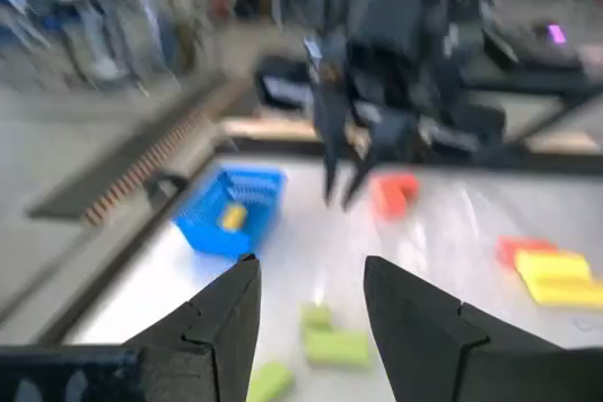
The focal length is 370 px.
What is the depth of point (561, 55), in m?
0.845
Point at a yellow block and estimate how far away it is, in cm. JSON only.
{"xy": [555, 293], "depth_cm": 39.4}
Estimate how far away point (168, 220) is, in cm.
57.3
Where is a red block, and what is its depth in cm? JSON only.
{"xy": [509, 244], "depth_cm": 46.1}
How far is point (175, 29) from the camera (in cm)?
391.0
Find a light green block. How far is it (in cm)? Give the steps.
Pixel: (316, 317)
Edges: (300, 317), (331, 317)
Apparent span = 331 - 300 = 31 px
Real span ≈ 3.2 cm
Depth = focal length * real span / apparent span = 370 * 3.2 / 31 = 38.2 cm
